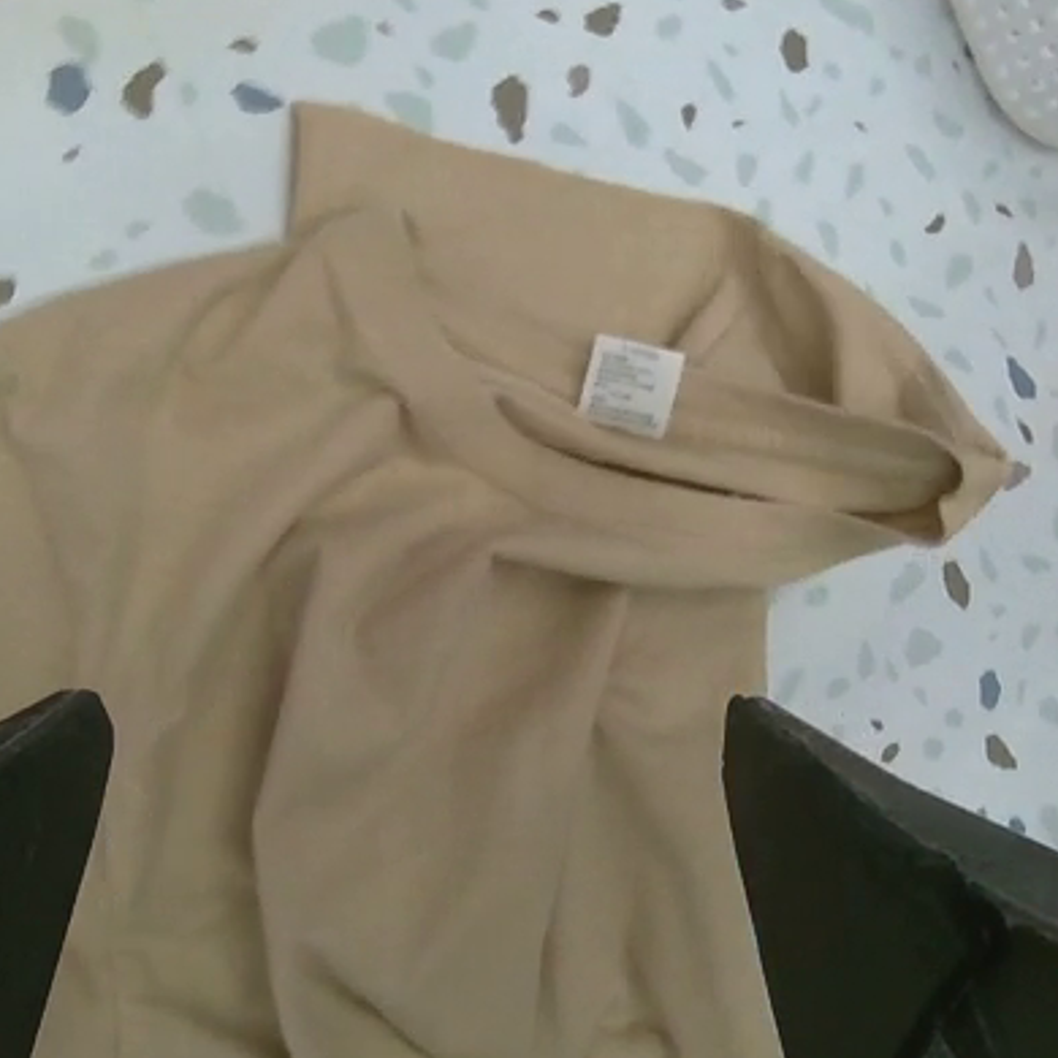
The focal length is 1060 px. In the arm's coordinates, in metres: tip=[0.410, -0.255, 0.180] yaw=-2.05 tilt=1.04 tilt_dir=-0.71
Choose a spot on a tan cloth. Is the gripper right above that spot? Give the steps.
Tan cloth: pixel (413, 630)
Where the gripper would land: (211, 710)
Gap right in the image ≈ 0.058 m
Gap up in the image ≈ 0.025 m
Image right, in the arm's axes = (cos(yaw), sin(yaw)) = (cos(-2.05), sin(-2.05)) = (-0.461, -0.887)
Image up, in the arm's axes = (-sin(yaw), cos(yaw)) = (0.887, -0.461)
Move = gap right × image right + gap up × image up = 0.058 × (-0.461, -0.887) + 0.025 × (0.887, -0.461) = (-0.005, -0.063) m
New position = tip + move = (0.410, -0.255) + (-0.005, -0.063) = (0.405, -0.318) m
Length of the move = √((-0.005)² + (-0.063)²) = 0.063 m
Lined up (within 0.02 m)? 0.063 ≥ 0.02, so no
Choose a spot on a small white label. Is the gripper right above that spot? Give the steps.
Small white label: pixel (630, 378)
Where the gripper would land: (211, 710)
Gap right in the image ≈ 0.131 m
Gap up in the image ≈ 0.111 m
Image right, in the arm's axes = (cos(yaw), sin(yaw)) = (cos(-2.05), sin(-2.05)) = (-0.461, -0.887)
Image up, in the arm's axes = (-sin(yaw), cos(yaw)) = (0.887, -0.461)
Move = gap right × image right + gap up × image up = 0.131 × (-0.461, -0.887) + 0.111 × (0.887, -0.461) = (0.038, -0.167) m
New position = tip + move = (0.410, -0.255) + (0.038, -0.167) = (0.448, -0.422) m
Length of the move = √(0.038² + (-0.167)²) = 0.171 m
Lined up (within 0.02 m)? 0.171 ≥ 0.02, so no
